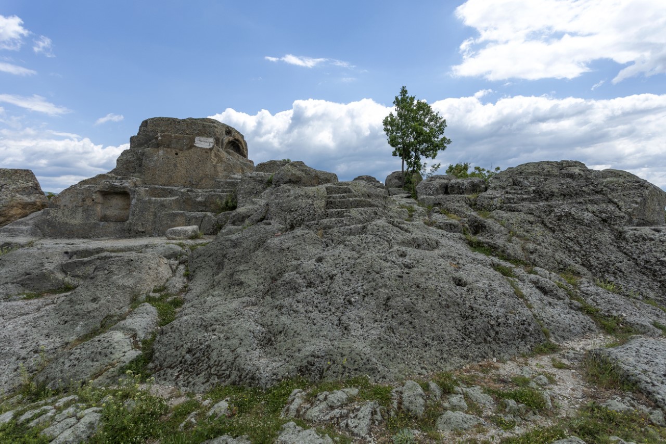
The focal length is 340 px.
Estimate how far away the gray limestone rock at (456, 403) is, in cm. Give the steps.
Edges: (443, 403), (467, 406)
Physical size ≈ 32.1 cm
Apparent size = √((467 - 443)² + (406 - 403)²) = 24 px
Depth = focal length × physical size / apparent size = 340 × 32.1 / 24 = 454.8 cm
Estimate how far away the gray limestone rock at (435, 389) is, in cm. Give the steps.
Edges: (428, 381), (441, 398)
Physical size ≈ 27.8 cm
Apparent size = √((441 - 428)² + (398 - 381)²) = 21 px
Depth = focal length × physical size / apparent size = 340 × 27.8 / 21 = 450.1 cm
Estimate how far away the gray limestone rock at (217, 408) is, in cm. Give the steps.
Edges: (206, 416), (228, 404)
Physical size ≈ 32.9 cm
Apparent size = √((228 - 206)² + (416 - 404)²) = 25 px
Depth = focal length × physical size / apparent size = 340 × 32.9 / 25 = 447.4 cm
